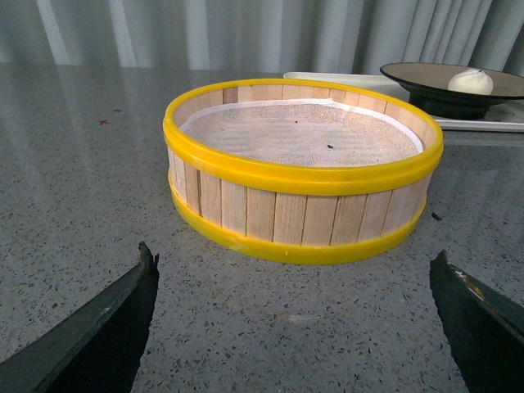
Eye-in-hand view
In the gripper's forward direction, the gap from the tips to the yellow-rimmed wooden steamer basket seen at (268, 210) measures 86 mm.
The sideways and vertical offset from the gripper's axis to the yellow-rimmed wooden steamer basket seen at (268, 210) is 5 mm left and 32 mm down.
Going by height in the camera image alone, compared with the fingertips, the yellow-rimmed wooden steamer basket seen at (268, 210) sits higher.
